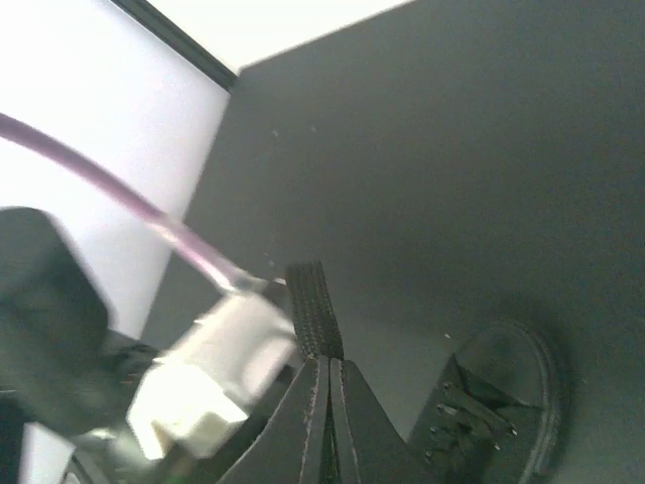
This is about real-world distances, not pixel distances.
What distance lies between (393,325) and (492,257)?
11.0 centimetres

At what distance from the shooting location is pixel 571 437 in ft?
0.88

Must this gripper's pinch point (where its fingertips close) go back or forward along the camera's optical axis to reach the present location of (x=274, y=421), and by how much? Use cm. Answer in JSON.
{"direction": "back", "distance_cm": 3.2}

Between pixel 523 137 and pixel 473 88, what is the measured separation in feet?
0.30

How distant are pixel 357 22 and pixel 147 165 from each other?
0.44 m

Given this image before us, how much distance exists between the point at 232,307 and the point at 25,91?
2.184 ft

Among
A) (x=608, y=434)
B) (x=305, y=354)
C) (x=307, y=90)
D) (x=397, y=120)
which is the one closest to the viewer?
(x=305, y=354)

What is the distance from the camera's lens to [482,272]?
0.34 metres

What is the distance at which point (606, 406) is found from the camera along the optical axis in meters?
0.26

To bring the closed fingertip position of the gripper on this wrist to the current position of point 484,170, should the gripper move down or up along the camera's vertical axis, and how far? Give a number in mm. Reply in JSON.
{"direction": "up", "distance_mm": 103}

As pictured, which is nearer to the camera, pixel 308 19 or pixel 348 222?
pixel 348 222

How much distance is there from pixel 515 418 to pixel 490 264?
131 mm

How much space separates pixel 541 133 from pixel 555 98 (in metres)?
0.04

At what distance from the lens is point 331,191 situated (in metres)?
0.50

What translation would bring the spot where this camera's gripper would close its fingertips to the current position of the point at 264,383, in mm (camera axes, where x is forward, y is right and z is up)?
(24, -19, -9)

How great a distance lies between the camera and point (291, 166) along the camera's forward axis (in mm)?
572

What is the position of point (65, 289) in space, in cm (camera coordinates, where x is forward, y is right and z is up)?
(15.3, -9.9, -1.8)

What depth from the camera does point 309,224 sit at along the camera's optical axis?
1.662 feet

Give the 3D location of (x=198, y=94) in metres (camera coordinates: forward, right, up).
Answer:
(0.790, -0.242, 0.300)

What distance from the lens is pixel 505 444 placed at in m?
0.26

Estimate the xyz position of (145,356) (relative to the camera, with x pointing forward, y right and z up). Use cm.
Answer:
(19.6, -8.6, -5.7)

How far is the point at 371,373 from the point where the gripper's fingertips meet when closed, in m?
0.30

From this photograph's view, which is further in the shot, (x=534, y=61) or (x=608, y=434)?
(x=534, y=61)

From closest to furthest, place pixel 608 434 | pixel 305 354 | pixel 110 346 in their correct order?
1. pixel 305 354
2. pixel 110 346
3. pixel 608 434

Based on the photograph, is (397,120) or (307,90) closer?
(397,120)

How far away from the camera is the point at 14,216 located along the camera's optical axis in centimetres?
16.2

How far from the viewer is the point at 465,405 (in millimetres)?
273
